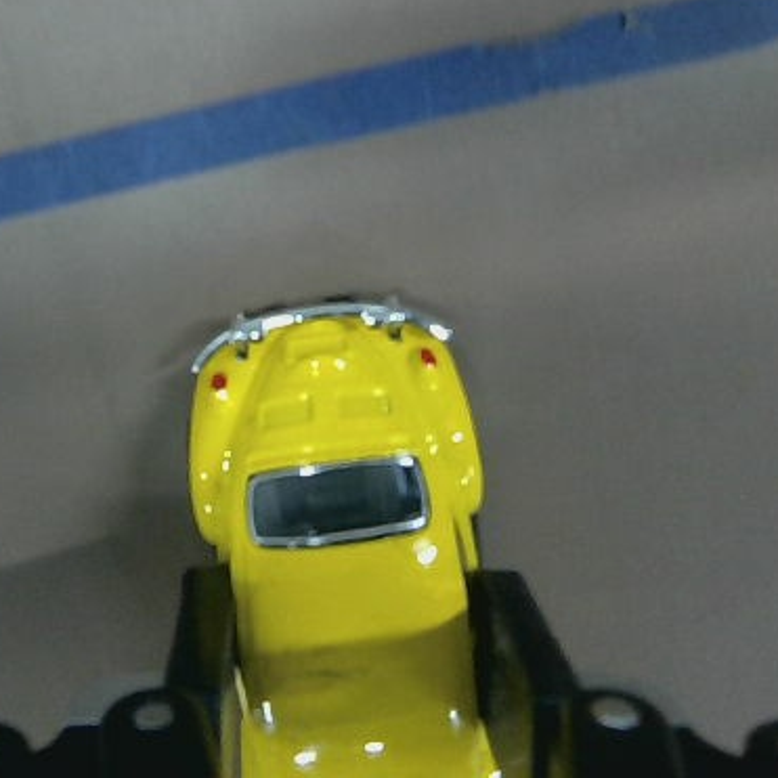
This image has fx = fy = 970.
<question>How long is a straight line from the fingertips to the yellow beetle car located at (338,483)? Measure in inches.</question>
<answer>That's about 1.1 in.</answer>
